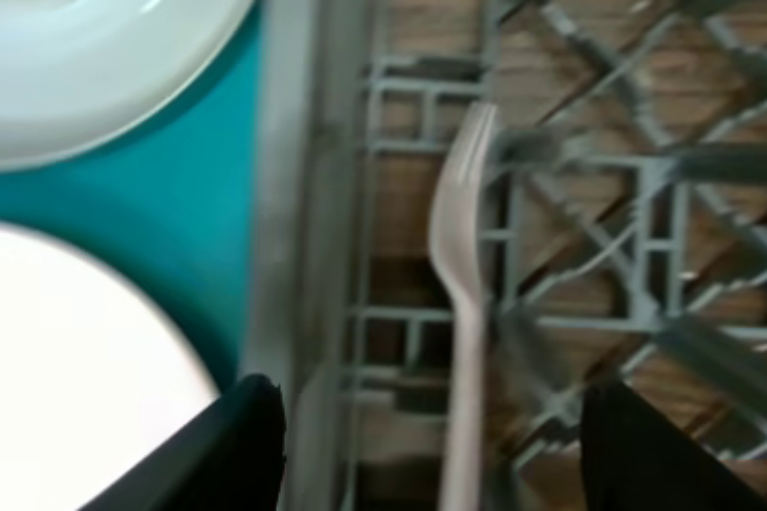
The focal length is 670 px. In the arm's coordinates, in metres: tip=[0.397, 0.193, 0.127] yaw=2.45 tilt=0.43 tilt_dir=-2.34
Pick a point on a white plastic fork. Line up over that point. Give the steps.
White plastic fork: at (456, 242)
Where the gripper would land: (418, 274)
Offset right in the image ≈ 0.011 m
Offset up in the image ≈ 0.014 m
Image right, in the arm's axes = (cos(yaw), sin(yaw)) = (cos(2.45), sin(2.45)) = (-0.770, 0.638)
Image up, in the arm's axes = (-sin(yaw), cos(yaw)) = (-0.638, -0.770)
Move = offset right × image right + offset up × image up = 0.011 × (-0.770, 0.638) + 0.014 × (-0.638, -0.770) = (-0.017, -0.004) m
Target = tip + move = (0.397, 0.193) + (-0.017, -0.004) = (0.380, 0.189) m
Distance to move = √((-0.017)² + (-0.004)²) = 0.017 m
Lined up already (within 0.02 m)? 0.017 < 0.02, so yes
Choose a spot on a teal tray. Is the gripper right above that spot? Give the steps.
Teal tray: at (149, 200)
Where the gripper would land: (418, 274)
Offset right in the image ≈ -0.089 m
Offset up in the image ≈ 0.024 m
Image right, in the arm's axes = (cos(yaw), sin(yaw)) = (cos(2.45), sin(2.45)) = (-0.770, 0.638)
Image up, in the arm's axes = (-sin(yaw), cos(yaw)) = (-0.638, -0.770)
Move = offset right × image right + offset up × image up = -0.089 × (-0.770, 0.638) + 0.024 × (-0.638, -0.770) = (0.053, -0.075) m
Target = tip + move = (0.397, 0.193) + (0.053, -0.075) = (0.450, 0.118) m
Distance to move = √(0.053² + (-0.075)²) = 0.092 m
Lined up (within 0.02 m)? 0.092 ≥ 0.02, so no
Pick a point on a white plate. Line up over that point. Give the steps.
White plate: at (71, 384)
Where the gripper would land: (418, 274)
Offset right in the image ≈ -0.113 m
Offset up in the image ≈ -0.036 m
Image right, in the arm's axes = (cos(yaw), sin(yaw)) = (cos(2.45), sin(2.45)) = (-0.770, 0.638)
Image up, in the arm's axes = (-sin(yaw), cos(yaw)) = (-0.638, -0.770)
Move = offset right × image right + offset up × image up = -0.113 × (-0.770, 0.638) + (-0.036) × (-0.638, -0.770) = (0.110, -0.044) m
Target = tip + move = (0.397, 0.193) + (0.110, -0.044) = (0.507, 0.149) m
Distance to move = √(0.110² + (-0.044)²) = 0.118 m
Lined up already (within 0.02 m)? 0.118 ≥ 0.02, so no
